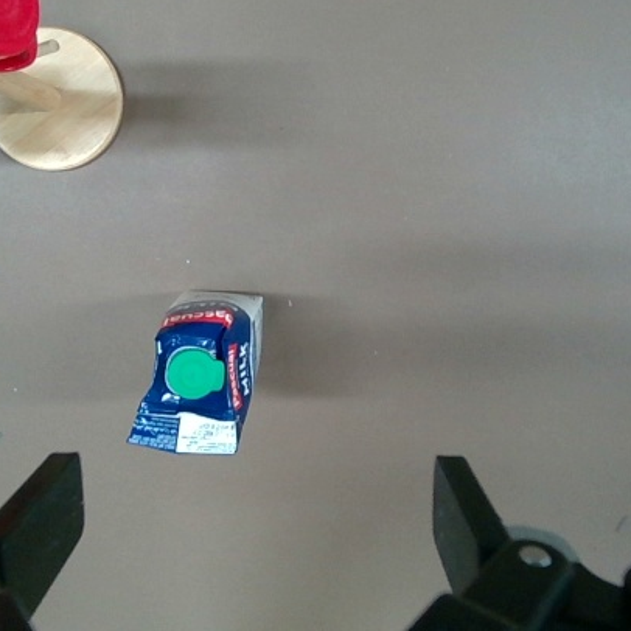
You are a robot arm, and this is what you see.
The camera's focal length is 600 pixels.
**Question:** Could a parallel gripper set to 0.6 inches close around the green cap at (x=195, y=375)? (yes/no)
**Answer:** no

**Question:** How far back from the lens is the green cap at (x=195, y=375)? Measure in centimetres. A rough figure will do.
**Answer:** Depth: 38 centimetres.

